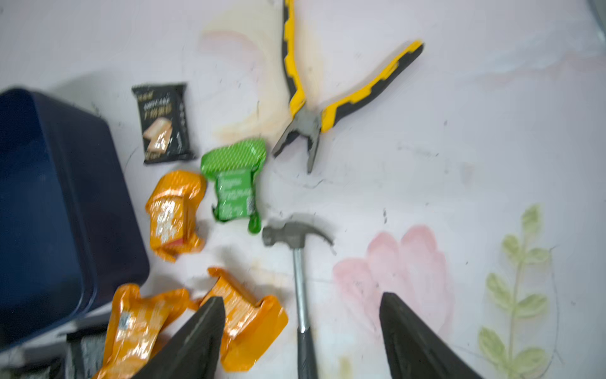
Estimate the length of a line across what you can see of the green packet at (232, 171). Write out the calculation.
Physical span: about 7.2 cm
Edge pixels: (229, 220), (234, 143)
Span in the image = sqrt((234 - 229)^2 + (220 - 143)^2) = 77 px
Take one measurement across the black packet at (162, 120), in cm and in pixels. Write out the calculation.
Physical span: about 7.7 cm
Edge pixels: (158, 84), (168, 161)
Span in the image = sqrt((168 - 158)^2 + (161 - 84)^2) = 78 px
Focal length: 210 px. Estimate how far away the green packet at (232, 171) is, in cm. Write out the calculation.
Distance = focal length * physical span / span in the image = 210 * 7.2 / 77 = 19.6 cm
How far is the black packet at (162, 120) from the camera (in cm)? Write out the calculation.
Distance = focal length * physical span / span in the image = 210 * 7.7 / 78 = 20.7 cm
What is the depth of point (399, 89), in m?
0.214
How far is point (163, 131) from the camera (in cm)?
21.2
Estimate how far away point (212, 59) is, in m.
0.233
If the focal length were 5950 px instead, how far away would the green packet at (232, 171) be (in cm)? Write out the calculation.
Distance = focal length * physical span / span in the image = 5950 * 7.2 / 77 = 556.4 cm
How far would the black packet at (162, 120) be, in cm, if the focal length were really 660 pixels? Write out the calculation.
Distance = focal length * physical span / span in the image = 660 * 7.7 / 78 = 65.2 cm
